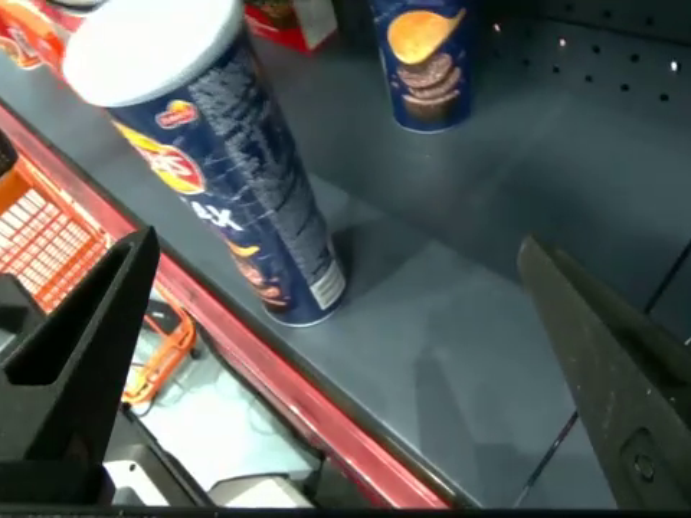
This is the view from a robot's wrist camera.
**What distance separates the spot at (566, 118) from the camera (centimeters)?**
35.9 centimetres

**Given the spot at (413, 141) and the spot at (120, 36), return the one farther from the camera.**
the spot at (413, 141)

**What depth does the camera see the spot at (605, 213) at (centimeters)?**
31.5 centimetres

**Distance of the spot at (180, 95) from the lens (centimeters)?**
15.3 centimetres

**Estimate depth: the spot at (313, 393). Use centimeters.**
29.6 centimetres

**What's the distance from my viewpoint to the spot at (497, 166) (centimeters)?**
35.3 centimetres

